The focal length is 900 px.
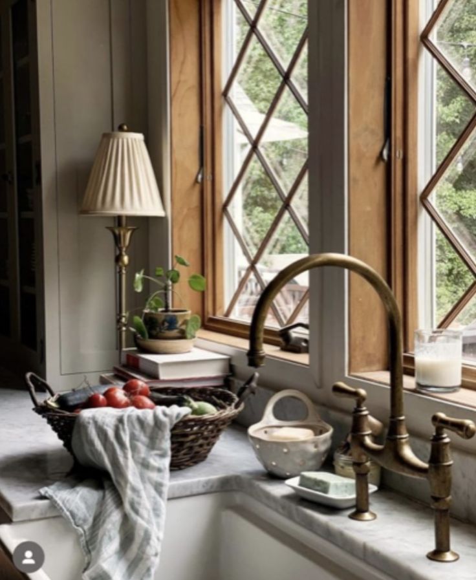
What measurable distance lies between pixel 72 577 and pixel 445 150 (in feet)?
3.52

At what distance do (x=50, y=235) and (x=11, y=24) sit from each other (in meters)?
0.78

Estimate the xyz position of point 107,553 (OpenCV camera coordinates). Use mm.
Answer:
(-229, 463, 1581)

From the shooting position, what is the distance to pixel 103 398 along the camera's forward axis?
6.07 feet

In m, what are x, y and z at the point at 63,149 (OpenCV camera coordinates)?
(-0.51, -0.41, 2.63)

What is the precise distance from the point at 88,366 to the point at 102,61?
35.9 inches

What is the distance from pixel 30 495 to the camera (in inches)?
66.1

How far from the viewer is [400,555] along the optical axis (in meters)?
1.34

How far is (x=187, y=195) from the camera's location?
2635 millimetres

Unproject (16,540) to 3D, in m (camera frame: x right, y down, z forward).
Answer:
(-0.39, 0.44, 1.58)

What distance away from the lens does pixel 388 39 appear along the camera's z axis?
1814 millimetres

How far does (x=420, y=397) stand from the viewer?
1.60 m

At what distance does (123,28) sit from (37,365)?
1052mm

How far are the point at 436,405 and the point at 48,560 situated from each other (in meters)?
0.75

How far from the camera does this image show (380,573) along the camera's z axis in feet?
4.47

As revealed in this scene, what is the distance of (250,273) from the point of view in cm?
246

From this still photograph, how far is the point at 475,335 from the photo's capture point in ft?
5.48

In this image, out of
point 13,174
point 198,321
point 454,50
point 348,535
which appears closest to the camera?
point 348,535

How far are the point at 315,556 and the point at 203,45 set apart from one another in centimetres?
160

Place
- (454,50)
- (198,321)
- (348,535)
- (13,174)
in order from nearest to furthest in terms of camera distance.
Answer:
(348,535)
(454,50)
(198,321)
(13,174)

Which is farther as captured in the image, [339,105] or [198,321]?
[198,321]

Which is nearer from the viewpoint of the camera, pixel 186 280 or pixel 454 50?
pixel 454 50

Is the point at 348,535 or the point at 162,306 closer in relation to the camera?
the point at 348,535
